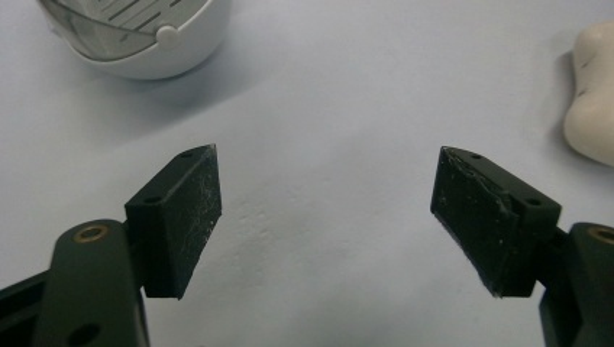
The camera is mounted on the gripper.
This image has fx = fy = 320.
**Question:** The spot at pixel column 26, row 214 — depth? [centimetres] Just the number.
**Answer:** 14.8

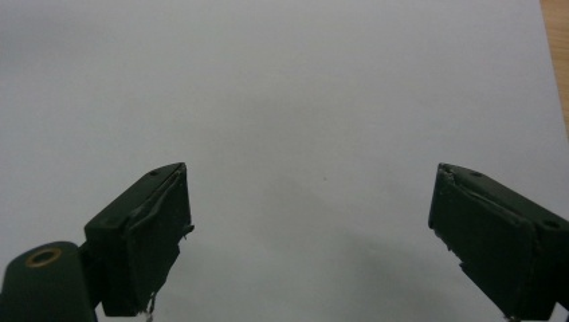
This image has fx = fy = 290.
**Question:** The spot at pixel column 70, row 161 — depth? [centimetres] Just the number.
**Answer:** 15.6

